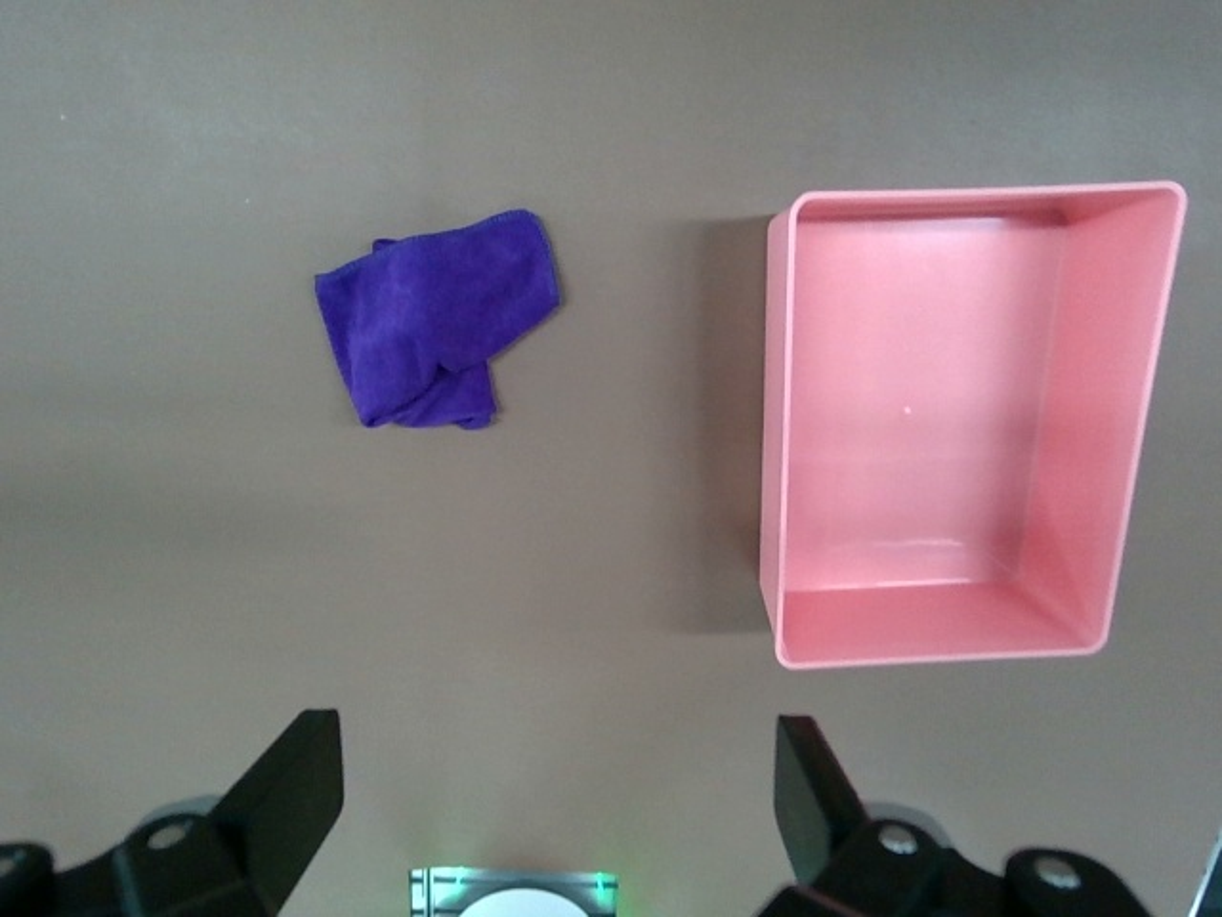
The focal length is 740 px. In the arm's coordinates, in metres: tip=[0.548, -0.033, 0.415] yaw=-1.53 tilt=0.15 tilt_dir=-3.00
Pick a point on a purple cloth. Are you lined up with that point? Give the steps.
Purple cloth: pixel (417, 316)
Going straight down, the gripper lands at: (586, 398)
Error right in the image ≈ -0.115 m
Error up in the image ≈ 0.067 m
Image right, in the arm's axes = (cos(yaw), sin(yaw)) = (cos(-1.53), sin(-1.53)) = (0.041, -0.999)
Image up, in the arm's axes = (-sin(yaw), cos(yaw)) = (0.999, 0.041)
Move = error right × image right + error up × image up = -0.115 × (0.041, -0.999) + 0.067 × (0.999, 0.041) = (0.062, 0.118) m
New position = tip + move = (0.548, -0.033) + (0.062, 0.118) = (0.610, 0.085) m
Distance to move = √(0.062² + 0.118²) = 0.133 m
Lined up (within 0.02 m)? 0.133 ≥ 0.02, so no
